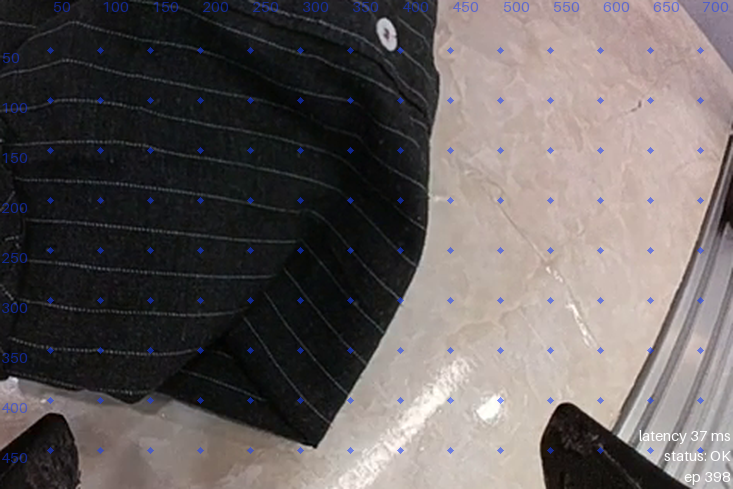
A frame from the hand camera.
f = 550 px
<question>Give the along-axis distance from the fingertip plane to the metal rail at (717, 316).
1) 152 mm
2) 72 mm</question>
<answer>1) 152 mm</answer>
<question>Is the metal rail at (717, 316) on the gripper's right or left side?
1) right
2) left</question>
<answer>1) right</answer>
